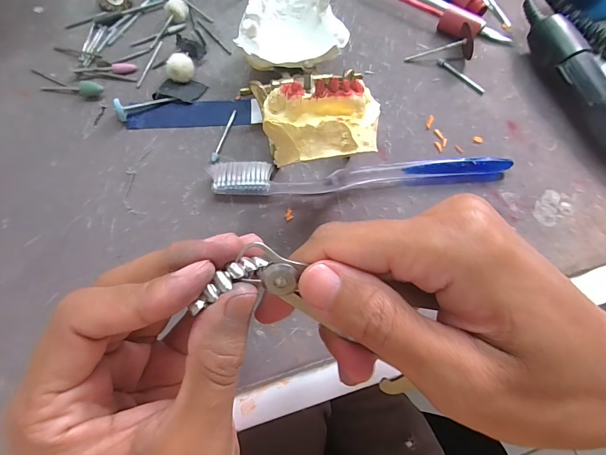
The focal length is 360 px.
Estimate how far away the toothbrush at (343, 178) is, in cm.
22.6
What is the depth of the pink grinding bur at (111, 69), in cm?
25.7
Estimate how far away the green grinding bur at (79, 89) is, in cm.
24.7
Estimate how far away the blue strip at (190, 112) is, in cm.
24.6
